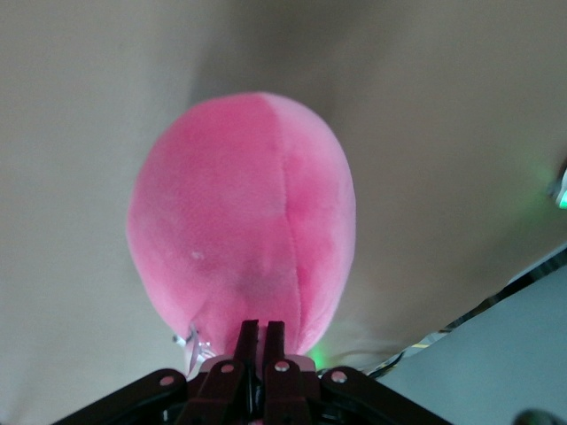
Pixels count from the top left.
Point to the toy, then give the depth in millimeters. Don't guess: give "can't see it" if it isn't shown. 244,220, 192 mm
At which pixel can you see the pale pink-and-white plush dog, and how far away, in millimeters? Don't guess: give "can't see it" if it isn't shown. can't see it
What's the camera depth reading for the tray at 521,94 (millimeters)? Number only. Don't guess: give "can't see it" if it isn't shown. can't see it
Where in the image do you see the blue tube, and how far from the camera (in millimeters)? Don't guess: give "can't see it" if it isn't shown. can't see it
